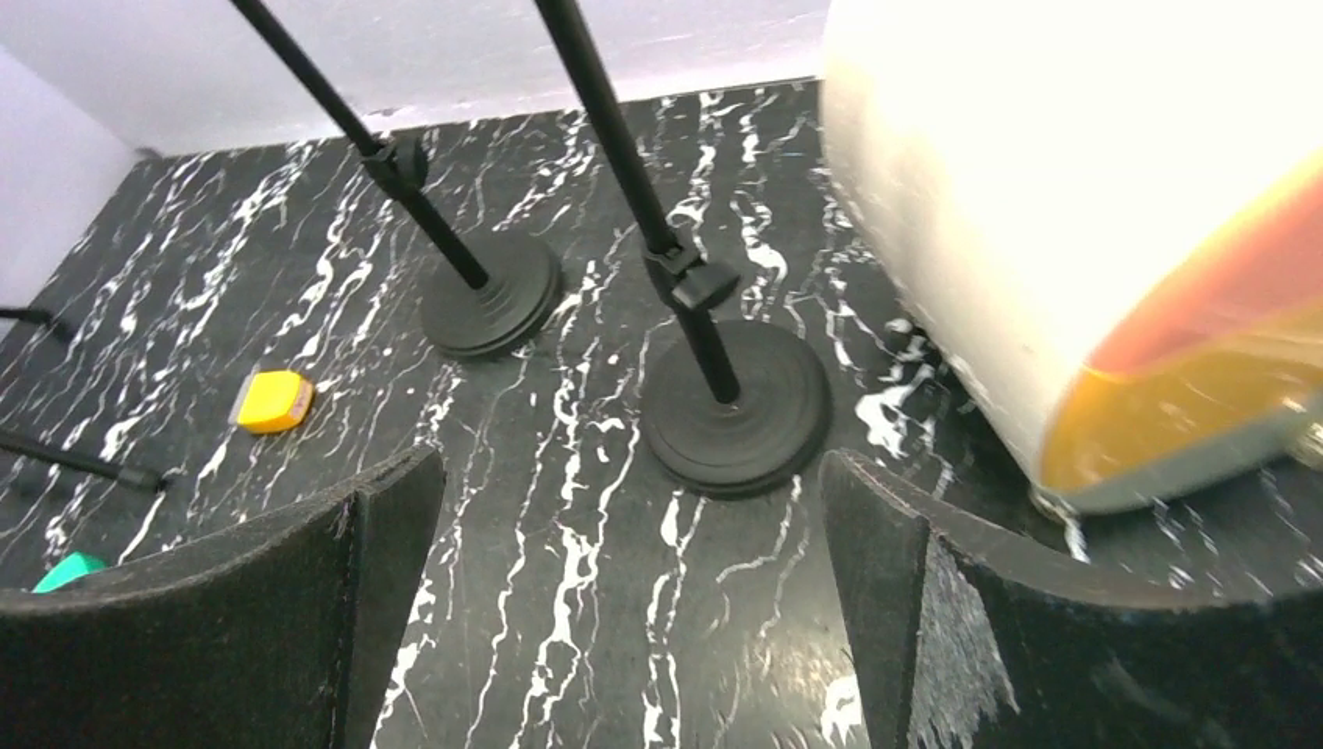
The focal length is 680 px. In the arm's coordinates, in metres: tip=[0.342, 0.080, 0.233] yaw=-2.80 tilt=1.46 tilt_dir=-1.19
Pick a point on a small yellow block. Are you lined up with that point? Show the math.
Small yellow block: at (273, 404)
Going straight down, the gripper lands at: (785, 653)
Error right in the picture ≈ -0.349 m
Error up in the picture ≈ 0.189 m
Picture right, in the arm's axes = (cos(yaw), sin(yaw)) = (cos(-2.80), sin(-2.80)) = (-0.942, -0.335)
Picture up, in the arm's axes = (-sin(yaw), cos(yaw)) = (0.335, -0.942)
Move = error right × picture right + error up × picture up = -0.349 × (-0.942, -0.335) + 0.189 × (0.335, -0.942) = (0.392, -0.061) m
Target = tip + move = (0.342, 0.080) + (0.392, -0.061) = (0.734, 0.019) m
Distance to move = √(0.392² + (-0.061)²) = 0.397 m
Lined up (within 0.02 m)? 0.397 ≥ 0.02, so no
